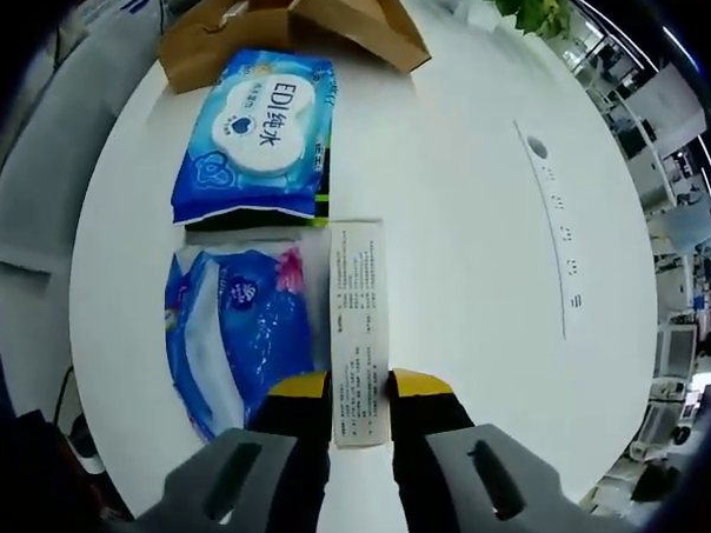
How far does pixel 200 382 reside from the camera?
0.325 ft

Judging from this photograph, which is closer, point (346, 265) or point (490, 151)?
point (346, 265)

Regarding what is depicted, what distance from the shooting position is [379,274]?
0.118 m

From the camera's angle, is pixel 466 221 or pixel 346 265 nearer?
pixel 346 265

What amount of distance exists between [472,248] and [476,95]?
22.8 centimetres

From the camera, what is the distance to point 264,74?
6.34 inches

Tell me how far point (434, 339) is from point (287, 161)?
0.552 feet

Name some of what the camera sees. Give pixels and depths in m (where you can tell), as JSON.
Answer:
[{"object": "box", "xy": [294, 20]}, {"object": "blue soft pack", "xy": [237, 326], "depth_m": 0.110}, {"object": "blue wipes pack", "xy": [265, 132], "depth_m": 0.149}]

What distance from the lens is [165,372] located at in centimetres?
14.6

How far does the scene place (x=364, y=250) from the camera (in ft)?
0.392

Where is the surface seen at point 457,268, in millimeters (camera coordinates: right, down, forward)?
(84, 2, 193)

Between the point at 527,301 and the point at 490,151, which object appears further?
the point at 490,151

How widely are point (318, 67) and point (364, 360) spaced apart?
0.796ft

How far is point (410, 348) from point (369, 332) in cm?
8.0

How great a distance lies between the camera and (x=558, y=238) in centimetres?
22.0

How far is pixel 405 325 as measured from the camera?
18.0cm

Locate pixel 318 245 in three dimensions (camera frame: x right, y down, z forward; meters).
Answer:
(-0.027, -0.016, 0.182)

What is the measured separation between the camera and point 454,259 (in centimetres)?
19.5
